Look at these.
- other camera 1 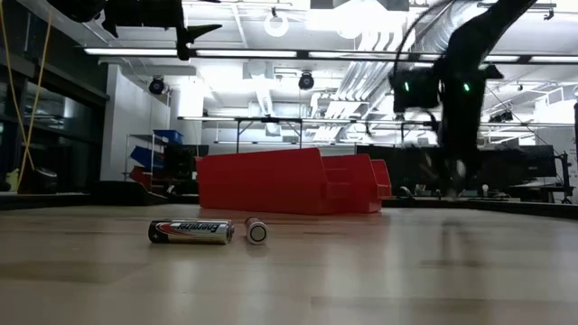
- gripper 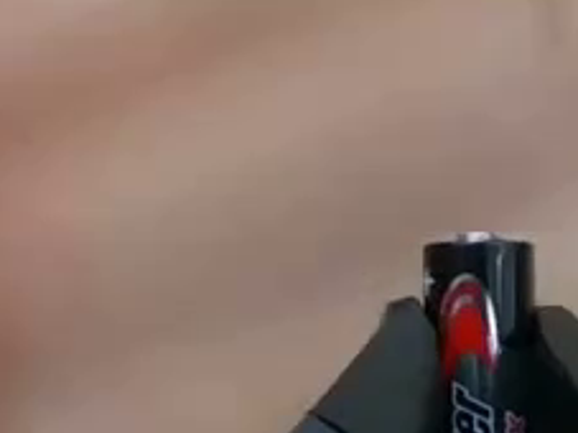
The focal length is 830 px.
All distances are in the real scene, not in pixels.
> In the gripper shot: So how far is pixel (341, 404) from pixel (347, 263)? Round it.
Just about 3 inches.
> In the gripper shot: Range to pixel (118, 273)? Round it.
6 inches from the camera.
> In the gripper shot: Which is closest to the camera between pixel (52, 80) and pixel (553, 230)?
Pixel (553, 230) is nearer the lens.
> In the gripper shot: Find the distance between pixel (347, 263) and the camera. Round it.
Roughly 6 inches from the viewpoint.
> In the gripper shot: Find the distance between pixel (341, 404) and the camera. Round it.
Its depth is about 3 inches.
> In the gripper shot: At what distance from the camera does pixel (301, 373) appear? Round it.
Estimated at 6 inches.
